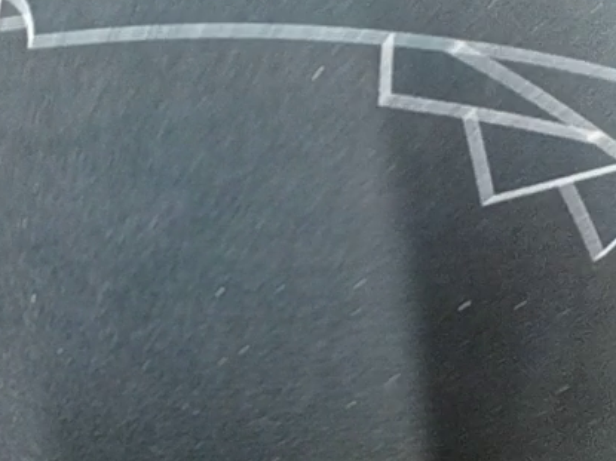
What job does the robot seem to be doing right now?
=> Can't tell; no task is evident
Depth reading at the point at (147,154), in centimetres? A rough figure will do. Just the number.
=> 8
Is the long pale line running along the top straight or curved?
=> Gently curved
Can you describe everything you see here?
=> A dark grey, speckled surface fills most of the view, with small light streaks scattered over it. A pale line arcs along the top, and angular, overlapping outlines branch down from it on the right. A darker shadowy band covers the lower right area.
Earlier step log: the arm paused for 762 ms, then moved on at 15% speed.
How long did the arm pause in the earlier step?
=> 762 ms
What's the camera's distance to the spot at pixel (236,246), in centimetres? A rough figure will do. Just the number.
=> 9
